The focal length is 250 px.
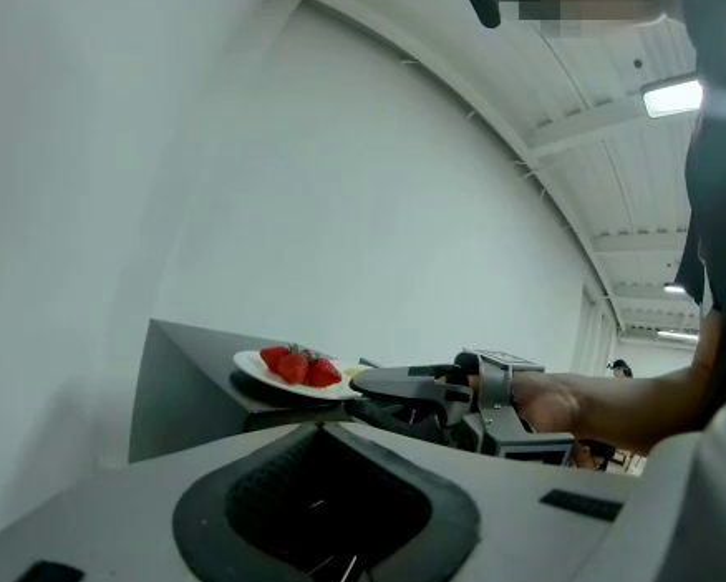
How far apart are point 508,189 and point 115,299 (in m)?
2.315

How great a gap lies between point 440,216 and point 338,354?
0.896 metres

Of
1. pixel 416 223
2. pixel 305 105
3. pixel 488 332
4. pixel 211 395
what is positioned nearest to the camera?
pixel 211 395

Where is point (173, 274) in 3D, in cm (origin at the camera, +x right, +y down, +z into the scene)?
(-62.6, -6.2, 68.5)

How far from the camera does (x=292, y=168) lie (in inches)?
36.03

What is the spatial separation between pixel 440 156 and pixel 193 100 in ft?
4.129

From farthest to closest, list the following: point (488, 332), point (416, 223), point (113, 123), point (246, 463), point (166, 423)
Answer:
point (488, 332)
point (416, 223)
point (113, 123)
point (166, 423)
point (246, 463)

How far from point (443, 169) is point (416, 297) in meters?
0.756

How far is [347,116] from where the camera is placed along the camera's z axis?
1049mm

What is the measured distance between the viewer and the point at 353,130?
41.99 inches

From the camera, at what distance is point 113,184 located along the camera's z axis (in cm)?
54.4

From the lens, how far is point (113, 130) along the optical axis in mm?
522

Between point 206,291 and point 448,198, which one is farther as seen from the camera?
point 448,198

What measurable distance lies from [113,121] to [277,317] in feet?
3.154

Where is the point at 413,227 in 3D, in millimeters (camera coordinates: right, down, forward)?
(252, -309, 1231)

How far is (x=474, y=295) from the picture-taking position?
1.485 m

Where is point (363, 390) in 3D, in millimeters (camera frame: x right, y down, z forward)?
(3, 95, 231)

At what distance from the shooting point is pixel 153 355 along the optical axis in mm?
297

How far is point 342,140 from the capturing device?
3.393 ft

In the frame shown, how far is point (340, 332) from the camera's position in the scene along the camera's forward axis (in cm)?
102.7

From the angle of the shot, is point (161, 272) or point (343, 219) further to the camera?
point (343, 219)

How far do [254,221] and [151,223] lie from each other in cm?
36.0

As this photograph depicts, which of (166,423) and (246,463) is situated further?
(166,423)
